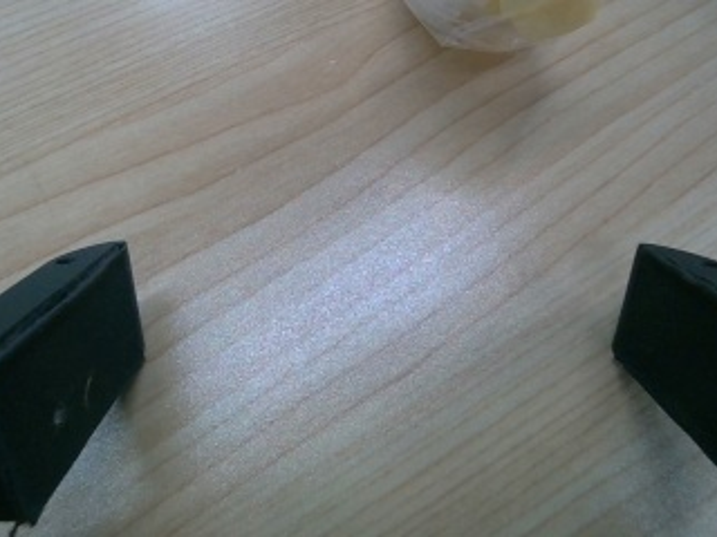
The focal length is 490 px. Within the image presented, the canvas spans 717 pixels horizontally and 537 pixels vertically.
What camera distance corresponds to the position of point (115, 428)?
0.088m

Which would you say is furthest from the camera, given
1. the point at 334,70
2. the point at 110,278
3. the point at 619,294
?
the point at 334,70

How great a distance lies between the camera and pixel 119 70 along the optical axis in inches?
4.70

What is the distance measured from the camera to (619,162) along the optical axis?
114 millimetres

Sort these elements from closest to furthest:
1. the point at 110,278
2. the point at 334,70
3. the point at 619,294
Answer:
the point at 110,278, the point at 619,294, the point at 334,70

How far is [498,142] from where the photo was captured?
115mm

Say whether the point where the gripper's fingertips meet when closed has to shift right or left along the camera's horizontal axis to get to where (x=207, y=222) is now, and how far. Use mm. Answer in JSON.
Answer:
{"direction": "left", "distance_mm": 40}

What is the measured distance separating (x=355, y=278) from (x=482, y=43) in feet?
0.211

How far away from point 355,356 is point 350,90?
6.6 cm

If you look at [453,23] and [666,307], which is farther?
[453,23]

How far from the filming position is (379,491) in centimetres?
8.6

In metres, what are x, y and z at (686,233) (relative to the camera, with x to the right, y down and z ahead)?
(0.072, -0.008, 0.108)

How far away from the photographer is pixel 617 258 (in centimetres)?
10.5

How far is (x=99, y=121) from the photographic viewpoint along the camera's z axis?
0.371ft

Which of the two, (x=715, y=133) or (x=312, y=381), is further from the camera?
(x=715, y=133)

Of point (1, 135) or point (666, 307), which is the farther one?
point (1, 135)

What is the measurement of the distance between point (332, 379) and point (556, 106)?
0.281ft

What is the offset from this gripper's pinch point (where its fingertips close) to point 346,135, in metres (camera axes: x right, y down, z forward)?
(-0.010, -0.038, 0.002)

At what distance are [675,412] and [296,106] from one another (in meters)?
0.098

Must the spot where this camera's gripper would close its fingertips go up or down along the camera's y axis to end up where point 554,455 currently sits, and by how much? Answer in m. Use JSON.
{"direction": "down", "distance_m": 0.028}

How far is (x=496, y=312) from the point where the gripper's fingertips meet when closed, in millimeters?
25

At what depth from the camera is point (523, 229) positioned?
0.106 m

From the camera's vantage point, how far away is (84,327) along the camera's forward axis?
0.067 m

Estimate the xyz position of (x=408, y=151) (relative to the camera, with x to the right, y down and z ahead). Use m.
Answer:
(0.012, -0.027, 0.113)

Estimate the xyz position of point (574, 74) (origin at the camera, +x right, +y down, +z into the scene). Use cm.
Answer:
(5.5, -4.9, 12.4)

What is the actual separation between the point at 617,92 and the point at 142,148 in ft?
0.383
